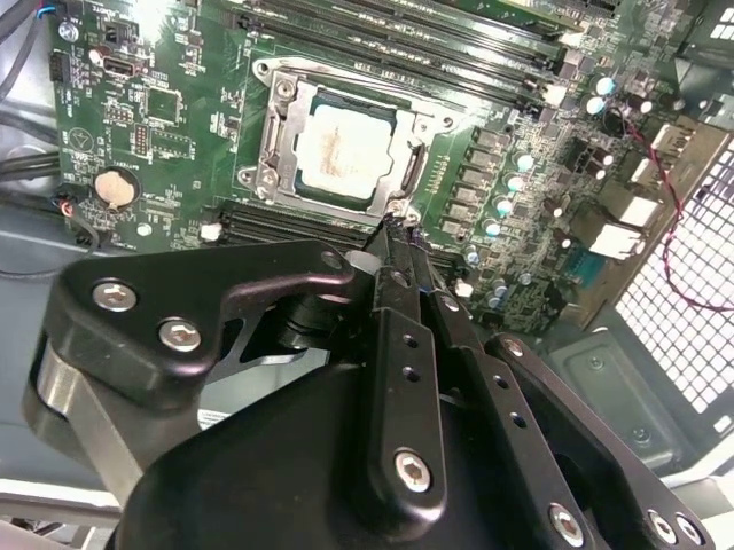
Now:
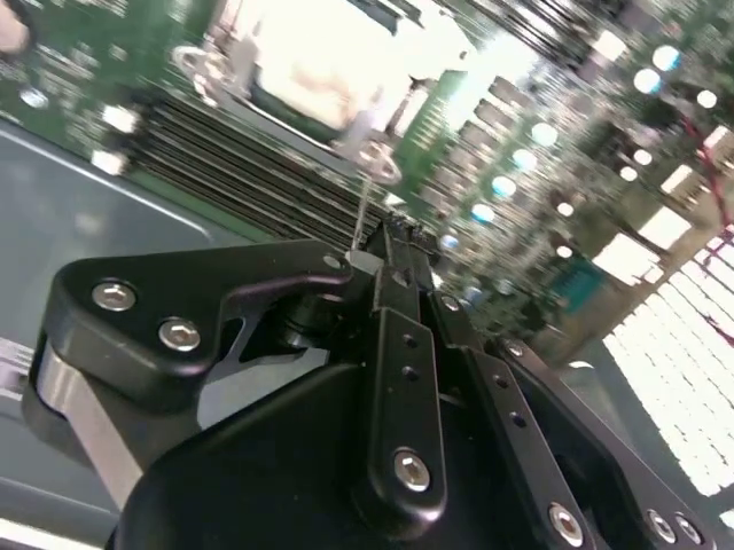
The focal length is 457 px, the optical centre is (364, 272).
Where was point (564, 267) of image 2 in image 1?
[571, 252]
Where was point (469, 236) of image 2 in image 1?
[486, 247]
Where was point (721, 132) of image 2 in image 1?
[664, 129]
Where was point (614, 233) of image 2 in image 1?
[601, 219]
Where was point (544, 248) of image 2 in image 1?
[550, 242]
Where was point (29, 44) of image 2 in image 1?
[135, 195]
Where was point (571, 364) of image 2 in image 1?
[592, 331]
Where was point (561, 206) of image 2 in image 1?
[554, 208]
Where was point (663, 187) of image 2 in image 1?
[631, 176]
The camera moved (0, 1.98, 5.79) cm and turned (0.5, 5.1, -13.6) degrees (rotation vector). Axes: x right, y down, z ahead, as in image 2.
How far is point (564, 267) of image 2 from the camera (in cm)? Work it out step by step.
Same point in image 1: (571, 252)
Lens distortion: small
With the camera's turn undone = (571, 252) rotated by (-0.5, -5.1, 13.6) degrees = (523, 299)
Shift in x = 523 - 564 = -41 px
Pixels from centre = 523 - 364 = 159 px
Depth = (focal length × move right - pixels from centre × move ahead) / shift = (457 × 0 - 159 × 5.79) / (-41) = (0 - 920.61) / (-41) = -920.61 / (-41) = 22.5 cm
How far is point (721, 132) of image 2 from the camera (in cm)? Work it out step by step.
Same point in image 1: (664, 129)
Lens distortion: small
With the camera's turn undone = (664, 129) rotated by (-0.5, -5.1, 13.6) degrees = (631, 207)
Shift in x = 631 - 721 = -90 px
Pixels from centre = 631 - 364 = 267 px
Depth = (focal length × move right - pixels from centre × move ahead) / shift = (457 × 0 - 267 × 5.79) / (-90) = (0 - 1545.93) / (-90) = -1545.93 / (-90) = 17.2 cm
